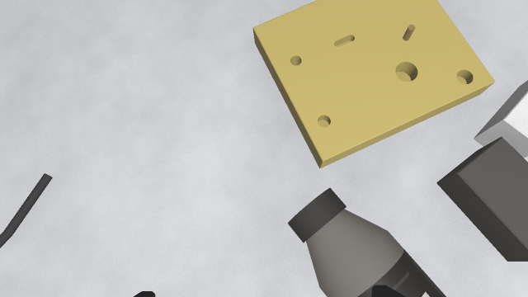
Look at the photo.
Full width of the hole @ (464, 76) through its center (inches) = 0.4
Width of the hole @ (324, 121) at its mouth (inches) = 0.3
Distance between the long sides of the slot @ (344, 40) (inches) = 0.2
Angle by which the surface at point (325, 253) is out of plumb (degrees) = 46
